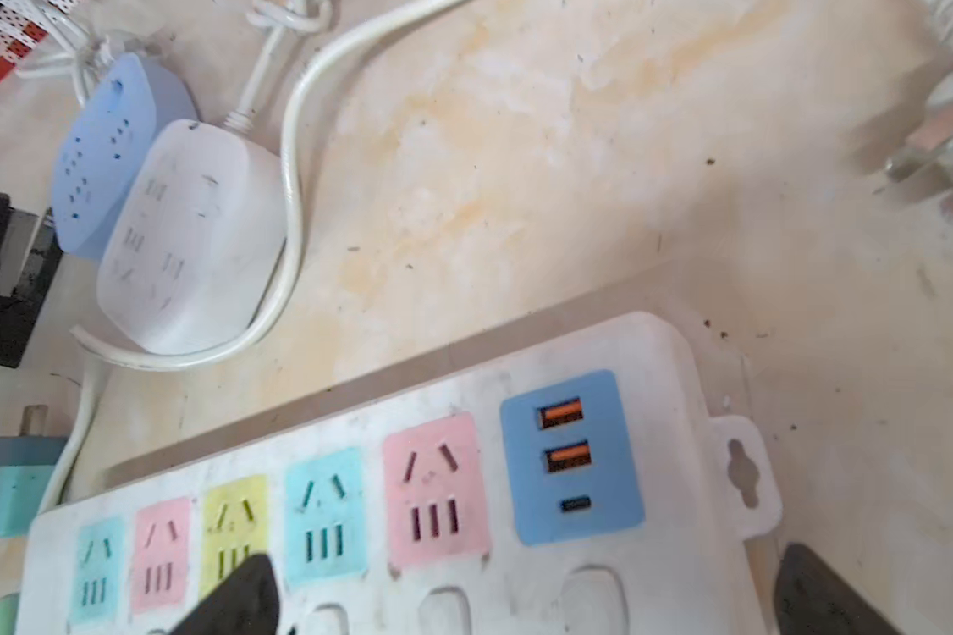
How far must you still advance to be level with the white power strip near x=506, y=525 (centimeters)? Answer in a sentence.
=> The along-axis distance from the fingertips to the white power strip near x=506, y=525 works out to 3.9 cm.
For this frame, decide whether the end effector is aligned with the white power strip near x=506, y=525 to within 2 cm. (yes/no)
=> No.
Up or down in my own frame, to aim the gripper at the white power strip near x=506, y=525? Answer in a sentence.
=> For pointing at the white power strip near x=506, y=525, the required vertical shift in the tool frame is down.
